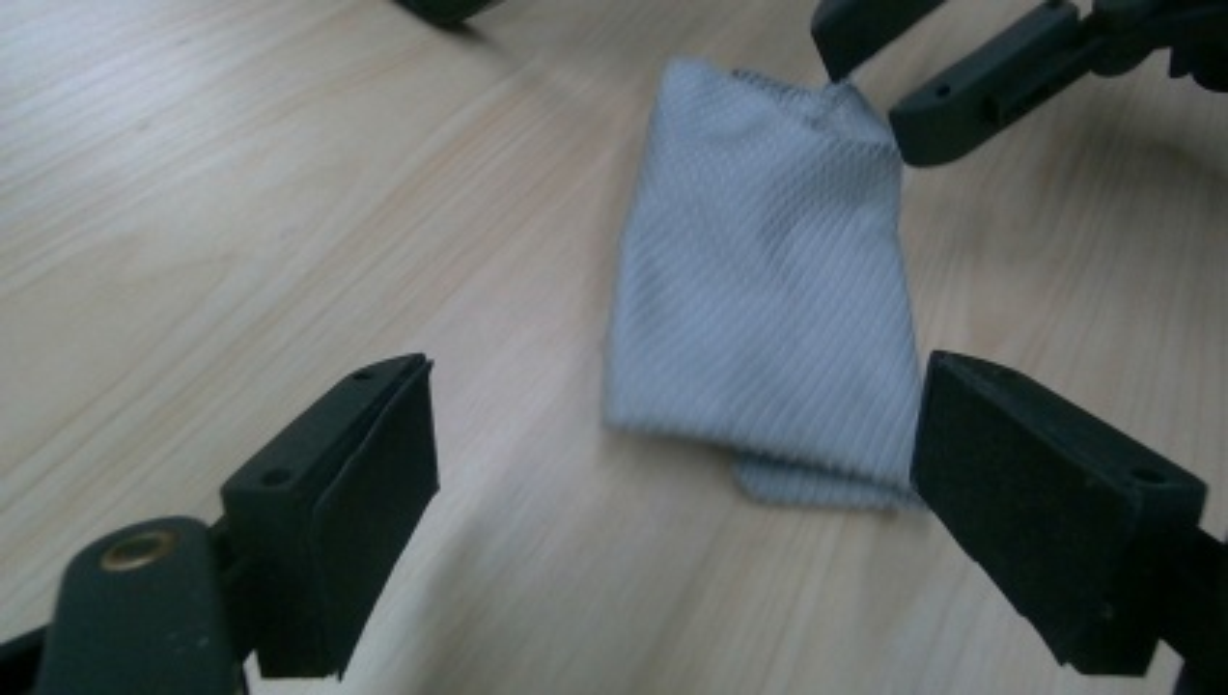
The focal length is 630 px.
1. Wider than 100 mm? I mean the cloth at pixel (760, 348).
Options: Yes | No
No
